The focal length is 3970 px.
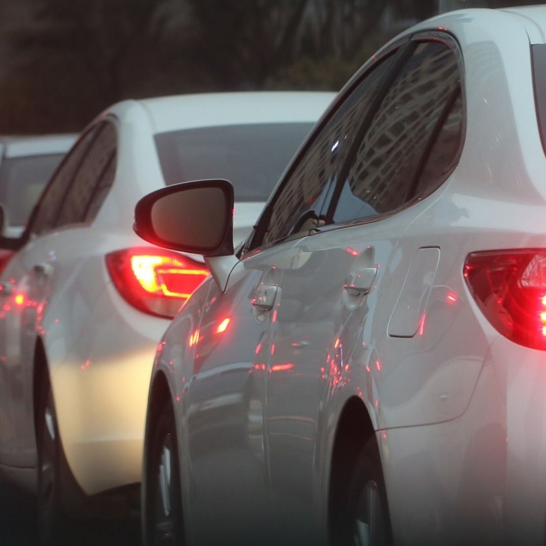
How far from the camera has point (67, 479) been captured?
12.2 metres

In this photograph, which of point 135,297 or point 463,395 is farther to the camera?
point 135,297

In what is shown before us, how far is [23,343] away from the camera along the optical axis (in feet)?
45.3

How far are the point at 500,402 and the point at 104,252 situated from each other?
258 inches

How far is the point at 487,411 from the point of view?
234 inches

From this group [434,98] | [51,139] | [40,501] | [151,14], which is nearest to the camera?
[434,98]

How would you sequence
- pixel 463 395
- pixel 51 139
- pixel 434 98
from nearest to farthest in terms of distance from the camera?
pixel 463 395
pixel 434 98
pixel 51 139

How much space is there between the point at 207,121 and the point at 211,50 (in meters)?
55.8

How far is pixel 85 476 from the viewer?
1201 centimetres

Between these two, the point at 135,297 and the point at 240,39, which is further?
the point at 240,39

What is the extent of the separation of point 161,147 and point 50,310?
2.43 feet

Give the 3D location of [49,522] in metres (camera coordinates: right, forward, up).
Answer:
(-0.72, 12.74, -0.80)

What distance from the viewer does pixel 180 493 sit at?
959cm

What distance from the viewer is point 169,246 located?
387 inches

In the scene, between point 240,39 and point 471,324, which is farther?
point 240,39

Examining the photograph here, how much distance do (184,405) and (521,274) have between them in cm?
361

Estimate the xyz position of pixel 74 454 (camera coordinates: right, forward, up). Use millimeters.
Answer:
(-602, 12075, -552)

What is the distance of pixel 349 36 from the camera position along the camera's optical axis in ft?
212

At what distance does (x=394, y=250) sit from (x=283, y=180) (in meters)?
2.76

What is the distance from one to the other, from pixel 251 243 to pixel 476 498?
403cm

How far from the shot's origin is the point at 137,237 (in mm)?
12268

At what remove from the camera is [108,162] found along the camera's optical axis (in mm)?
13600

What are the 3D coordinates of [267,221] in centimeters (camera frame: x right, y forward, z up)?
(-1, 980, 13)
